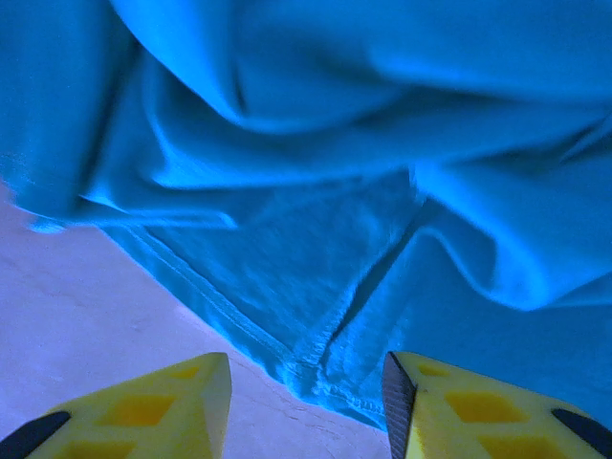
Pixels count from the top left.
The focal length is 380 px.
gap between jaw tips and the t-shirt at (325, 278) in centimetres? 6.8
